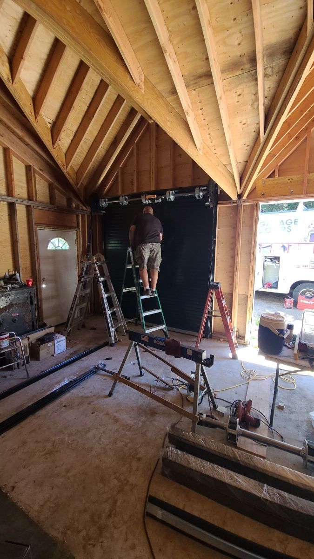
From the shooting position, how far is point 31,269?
4.25 metres

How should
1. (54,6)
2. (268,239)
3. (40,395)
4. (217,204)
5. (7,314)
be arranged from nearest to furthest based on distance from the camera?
(54,6), (40,395), (7,314), (217,204), (268,239)

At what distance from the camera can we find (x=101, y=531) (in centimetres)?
143

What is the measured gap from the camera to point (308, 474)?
5.95ft

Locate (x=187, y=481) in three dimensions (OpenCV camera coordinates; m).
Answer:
(0.22, 1.47, 1.67)

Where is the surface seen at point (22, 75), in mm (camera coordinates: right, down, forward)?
(-1703, -2579, 2906)

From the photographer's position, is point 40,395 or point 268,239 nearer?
point 40,395

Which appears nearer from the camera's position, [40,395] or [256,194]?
[40,395]

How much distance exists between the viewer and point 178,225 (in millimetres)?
4438

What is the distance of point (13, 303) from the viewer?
3.46 m

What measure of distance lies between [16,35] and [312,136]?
395 cm

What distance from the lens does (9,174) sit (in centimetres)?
375

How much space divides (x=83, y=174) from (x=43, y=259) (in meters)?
1.82

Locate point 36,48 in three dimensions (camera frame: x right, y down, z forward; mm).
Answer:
(-1422, -2737, 2719)

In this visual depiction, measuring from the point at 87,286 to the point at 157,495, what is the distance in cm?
369

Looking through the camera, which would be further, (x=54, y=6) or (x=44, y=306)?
(x=44, y=306)

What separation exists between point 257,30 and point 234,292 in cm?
328

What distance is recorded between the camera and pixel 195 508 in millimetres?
1546

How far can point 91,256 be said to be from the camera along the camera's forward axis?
4.54m

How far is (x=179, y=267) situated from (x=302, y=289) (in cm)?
399

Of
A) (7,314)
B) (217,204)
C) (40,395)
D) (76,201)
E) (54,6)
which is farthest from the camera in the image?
(76,201)

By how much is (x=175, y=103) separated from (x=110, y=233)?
3.51 m

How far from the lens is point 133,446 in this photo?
2.01 m
